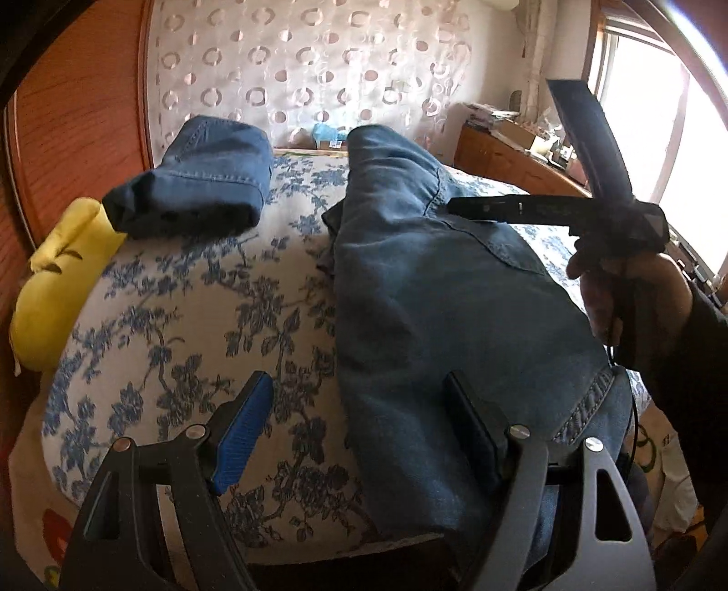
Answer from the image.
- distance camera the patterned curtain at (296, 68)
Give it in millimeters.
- 1322 mm or so.
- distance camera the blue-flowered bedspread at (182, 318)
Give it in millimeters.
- 161 mm or so.
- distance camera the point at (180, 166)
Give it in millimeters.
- 200 mm or so.
